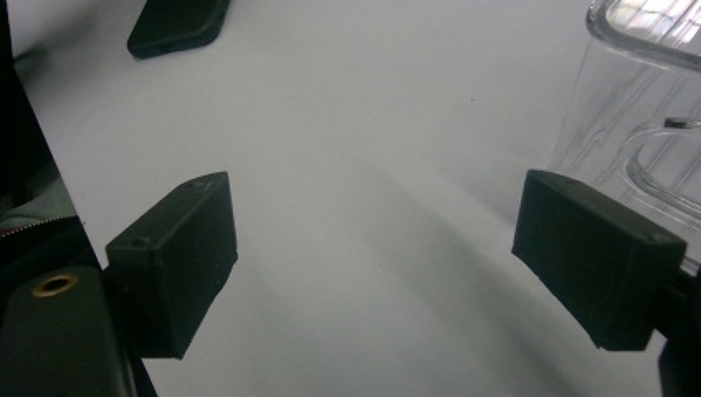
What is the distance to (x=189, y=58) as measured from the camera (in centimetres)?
24.9

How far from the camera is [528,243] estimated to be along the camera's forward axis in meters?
0.096

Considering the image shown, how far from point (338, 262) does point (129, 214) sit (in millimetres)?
131

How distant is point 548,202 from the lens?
0.287 ft

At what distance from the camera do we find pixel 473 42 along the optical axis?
178 mm

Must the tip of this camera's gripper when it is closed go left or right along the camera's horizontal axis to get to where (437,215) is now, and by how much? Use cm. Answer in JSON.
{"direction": "right", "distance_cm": 2.6}

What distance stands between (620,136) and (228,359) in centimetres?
17.6

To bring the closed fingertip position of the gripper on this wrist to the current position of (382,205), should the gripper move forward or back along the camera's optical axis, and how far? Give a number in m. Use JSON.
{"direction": "forward", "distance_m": 0.041}

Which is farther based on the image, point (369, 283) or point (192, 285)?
point (369, 283)

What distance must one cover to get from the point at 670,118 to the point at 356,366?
0.147m

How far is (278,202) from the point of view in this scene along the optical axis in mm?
172

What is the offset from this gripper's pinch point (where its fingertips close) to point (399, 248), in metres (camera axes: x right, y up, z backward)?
(0.011, -0.014, -0.031)

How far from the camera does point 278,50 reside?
22.2cm

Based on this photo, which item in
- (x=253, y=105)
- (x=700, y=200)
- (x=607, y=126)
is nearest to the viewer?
(x=700, y=200)

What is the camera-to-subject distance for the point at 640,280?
0.218ft

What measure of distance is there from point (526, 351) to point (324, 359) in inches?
2.74

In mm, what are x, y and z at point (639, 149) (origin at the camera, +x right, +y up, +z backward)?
(106, 18, -130)

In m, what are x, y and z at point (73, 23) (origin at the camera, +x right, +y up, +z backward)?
(-0.256, 0.162, -0.331)

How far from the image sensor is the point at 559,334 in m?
0.114

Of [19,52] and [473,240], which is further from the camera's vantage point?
[19,52]

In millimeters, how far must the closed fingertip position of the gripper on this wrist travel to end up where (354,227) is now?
42

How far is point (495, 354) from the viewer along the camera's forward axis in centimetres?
11.7

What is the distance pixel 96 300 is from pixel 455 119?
0.477 ft

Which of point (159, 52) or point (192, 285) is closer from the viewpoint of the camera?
point (192, 285)

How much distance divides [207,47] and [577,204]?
0.818ft

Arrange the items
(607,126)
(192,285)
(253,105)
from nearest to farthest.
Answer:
(192,285) → (607,126) → (253,105)

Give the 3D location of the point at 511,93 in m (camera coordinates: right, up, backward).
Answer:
(0.072, 0.046, -0.159)
